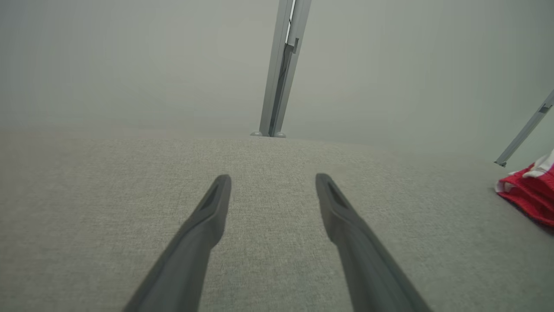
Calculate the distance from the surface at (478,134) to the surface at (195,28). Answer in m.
That's roughly 1.009 m.
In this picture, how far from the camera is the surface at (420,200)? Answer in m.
Approximately 0.255 m.
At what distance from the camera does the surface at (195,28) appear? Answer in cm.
The depth is 46.5 cm.
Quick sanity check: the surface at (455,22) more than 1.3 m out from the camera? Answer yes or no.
No
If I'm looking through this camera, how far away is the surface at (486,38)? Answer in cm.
Looks like 57.1 cm.
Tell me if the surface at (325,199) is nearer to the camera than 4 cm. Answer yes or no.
No
